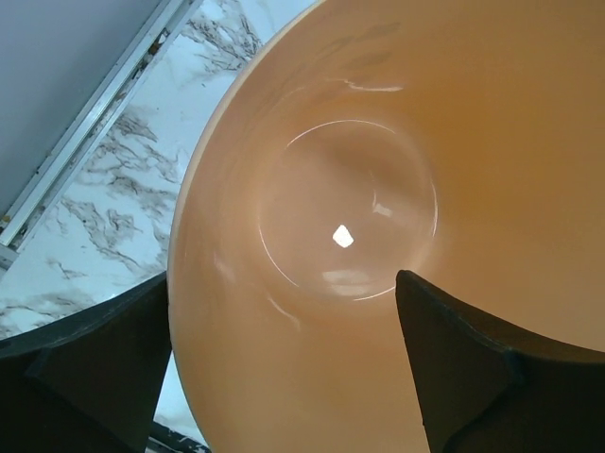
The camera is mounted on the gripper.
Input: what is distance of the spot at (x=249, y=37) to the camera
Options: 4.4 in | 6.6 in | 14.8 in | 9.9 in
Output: 14.8 in
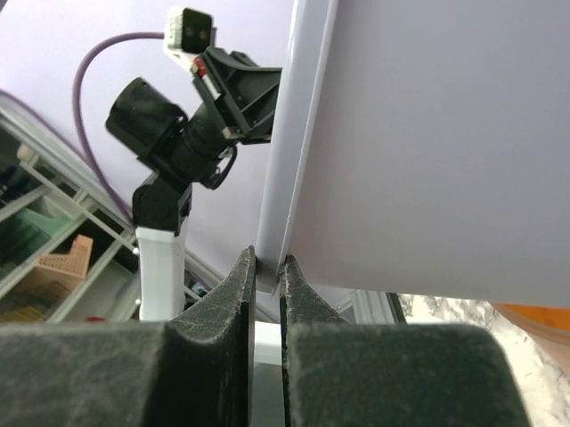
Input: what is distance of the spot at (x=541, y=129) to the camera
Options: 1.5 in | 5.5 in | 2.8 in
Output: 5.5 in
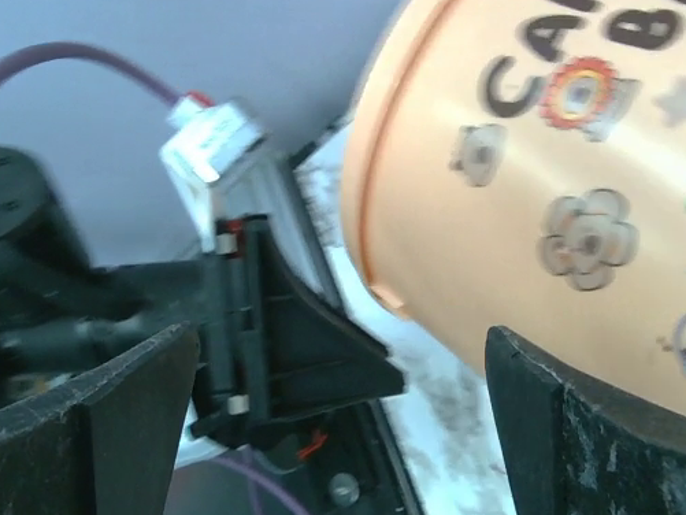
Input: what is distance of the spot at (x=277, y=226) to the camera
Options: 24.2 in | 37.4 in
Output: 24.2 in
